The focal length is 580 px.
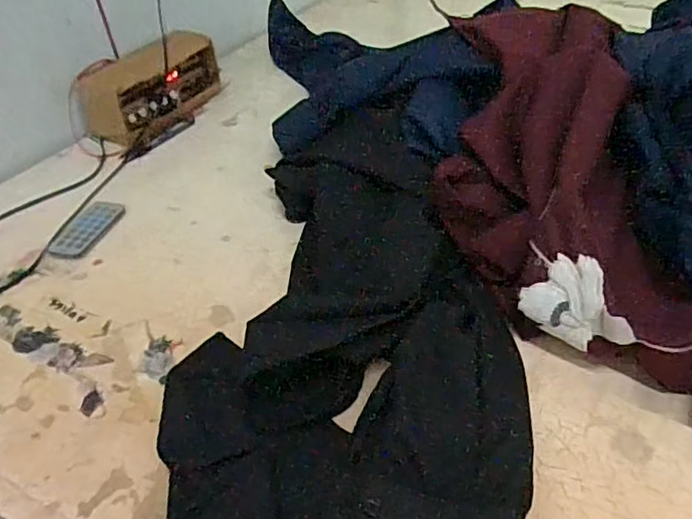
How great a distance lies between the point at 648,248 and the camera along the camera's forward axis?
41.9cm

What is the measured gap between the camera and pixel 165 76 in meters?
0.747

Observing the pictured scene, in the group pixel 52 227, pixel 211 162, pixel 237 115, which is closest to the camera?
pixel 52 227

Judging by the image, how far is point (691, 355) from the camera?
403mm

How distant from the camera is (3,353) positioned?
19.39 inches

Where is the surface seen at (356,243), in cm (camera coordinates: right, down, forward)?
(0.9, -1.5, 52.0)

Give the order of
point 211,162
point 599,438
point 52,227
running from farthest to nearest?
point 211,162
point 52,227
point 599,438

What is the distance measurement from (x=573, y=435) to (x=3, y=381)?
1.449 feet

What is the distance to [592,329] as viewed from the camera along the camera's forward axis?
0.410 metres

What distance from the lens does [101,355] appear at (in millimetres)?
485

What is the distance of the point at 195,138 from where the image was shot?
73.8 cm

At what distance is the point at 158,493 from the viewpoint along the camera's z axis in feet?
1.285

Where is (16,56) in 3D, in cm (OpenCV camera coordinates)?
(-37.7, -23.2, 67.6)

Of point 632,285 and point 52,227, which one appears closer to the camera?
point 632,285

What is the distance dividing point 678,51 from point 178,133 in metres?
0.573

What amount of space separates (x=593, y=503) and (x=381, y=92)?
1.377 ft

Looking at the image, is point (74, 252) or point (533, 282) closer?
point (533, 282)

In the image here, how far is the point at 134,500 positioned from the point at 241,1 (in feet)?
2.685

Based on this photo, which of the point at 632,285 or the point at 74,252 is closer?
the point at 632,285

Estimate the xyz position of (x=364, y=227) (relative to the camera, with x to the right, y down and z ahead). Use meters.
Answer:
(0.017, -0.029, 0.525)

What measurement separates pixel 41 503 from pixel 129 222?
305 mm

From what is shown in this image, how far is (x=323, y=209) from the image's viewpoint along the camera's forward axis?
1.828ft

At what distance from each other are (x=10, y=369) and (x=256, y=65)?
0.574m
